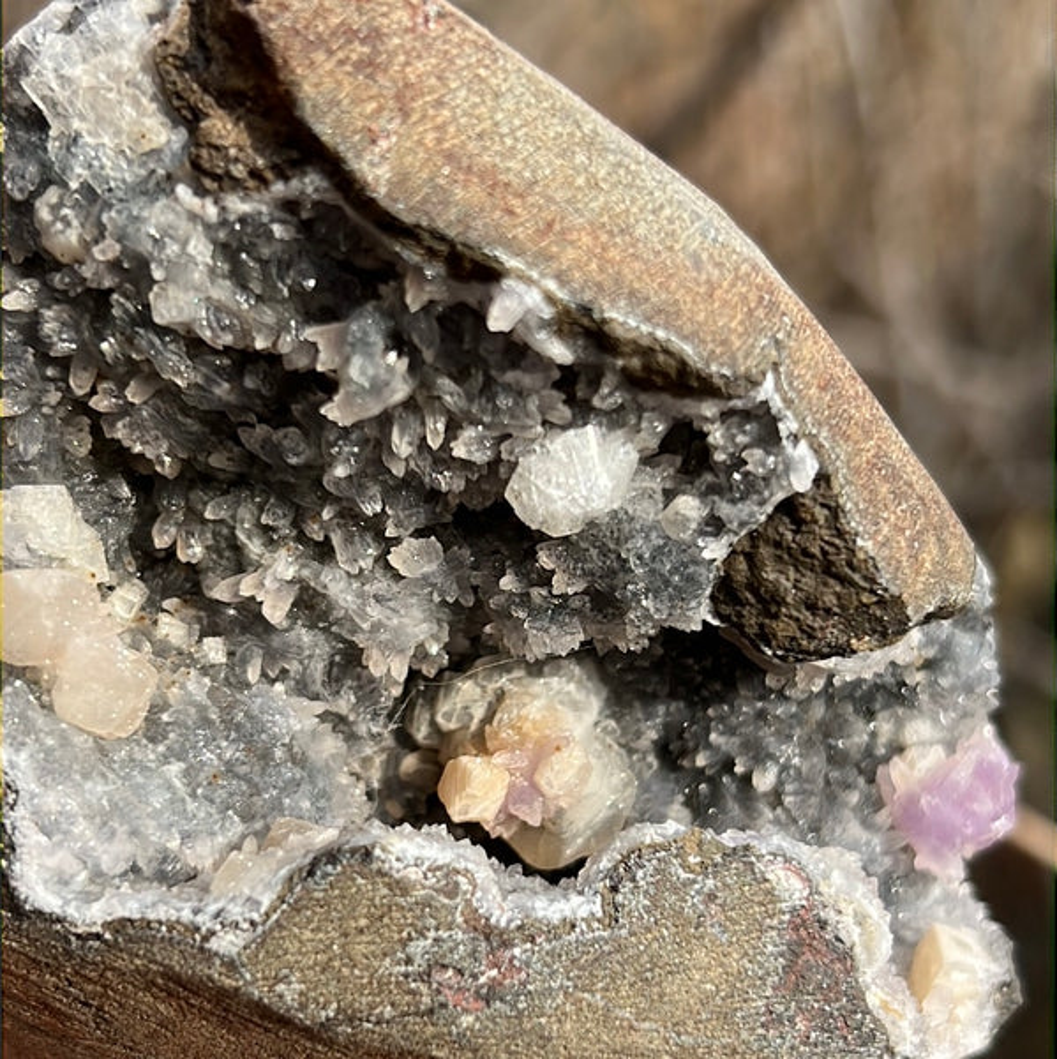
closest to cam between the spot at pixel (x=826, y=406) and the purple crystal near (x=952, y=800)? The spot at pixel (x=826, y=406).
Estimate, in the real 3D scene, the distance from the white calcite crystal near (x=532, y=759) to the purple crystal near (x=952, y=800). In centimeters, please. 3.5 cm.
How far does the camera sit from the spot at pixel (x=9, y=692)? In centimeters, please. 13.0 cm.
please estimate depth for the white calcite crystal near (x=532, y=759)
In centimeters, please. 14.8 cm.
Estimate the camera's range to the spot at pixel (x=22, y=518). In centimeters, please. 13.4 cm.
In this picture, how far from the camera is the spot at pixel (x=37, y=510)? In centimeters, please. 13.5 cm.
